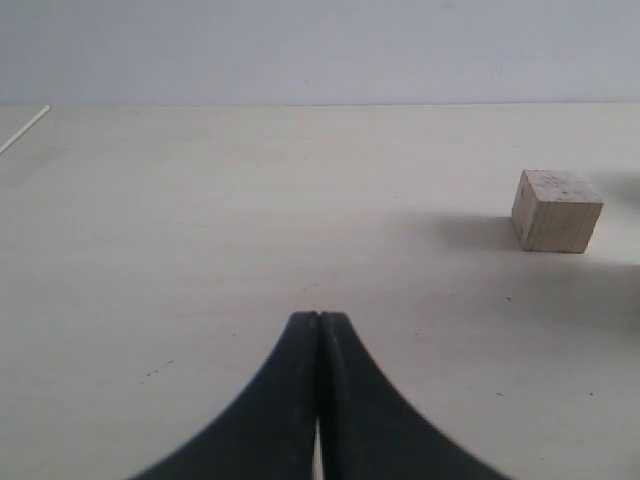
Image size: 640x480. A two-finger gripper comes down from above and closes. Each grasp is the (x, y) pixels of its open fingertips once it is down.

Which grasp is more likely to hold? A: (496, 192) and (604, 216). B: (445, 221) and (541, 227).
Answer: A

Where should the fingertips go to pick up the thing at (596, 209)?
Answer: [[504, 213], [602, 222]]

